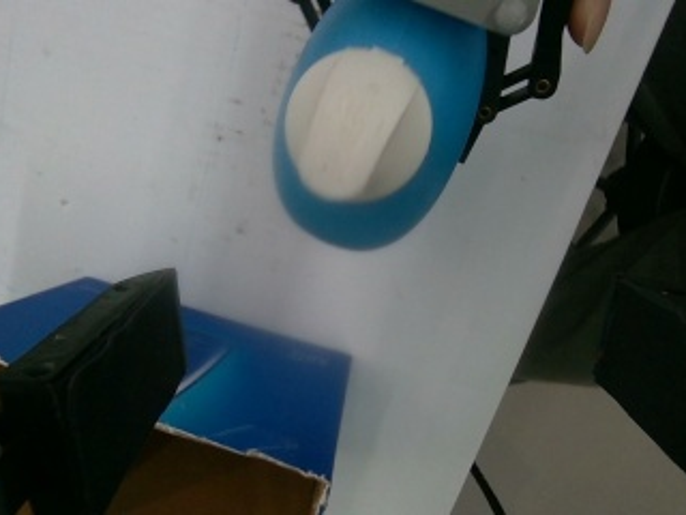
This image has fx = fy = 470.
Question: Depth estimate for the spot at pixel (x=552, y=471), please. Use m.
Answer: 1.119 m

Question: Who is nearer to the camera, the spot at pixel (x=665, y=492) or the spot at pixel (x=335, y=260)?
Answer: the spot at pixel (x=335, y=260)

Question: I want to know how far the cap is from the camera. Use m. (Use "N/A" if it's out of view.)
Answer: 0.099 m

